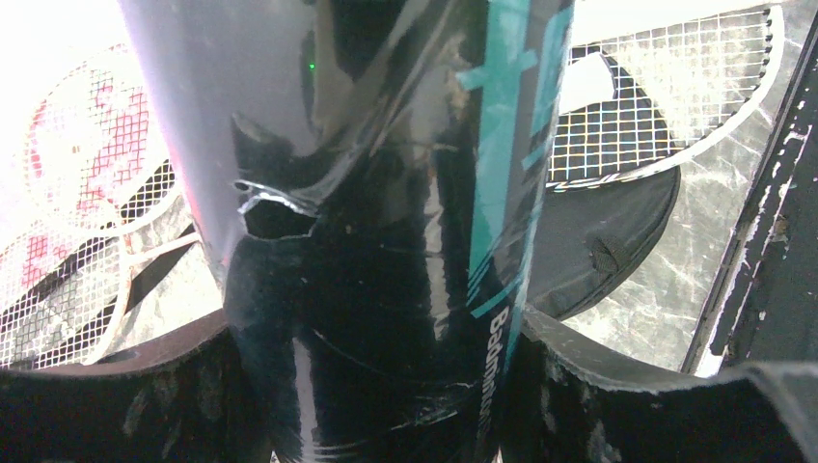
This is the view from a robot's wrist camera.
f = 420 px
Project the centers of the glossy dark tube seen at (356, 113) and the white-framed racket seen at (666, 84) onto the image's horizontal axis. Which end of the resulting interval, left or right, comes from the white-framed racket seen at (666, 84)?
Right.

Suppose this picture is shown in an ordinary, unmirrored preview. Does the white-framed racket seen at (666, 84) appear on the left or right side of the glossy dark tube seen at (356, 113)?
Right.

If a portrait-mode effect kept the foreground crisp and blurred the background, which of the white-framed racket seen at (666, 84) or the glossy dark tube seen at (356, 113) would end up sharper?
The glossy dark tube.

In the OpenGL convention, where the camera looks down the negative z axis, which object has a z value nearer to zero, the glossy dark tube seen at (356, 113) or the white-framed racket seen at (666, 84)?
The glossy dark tube.

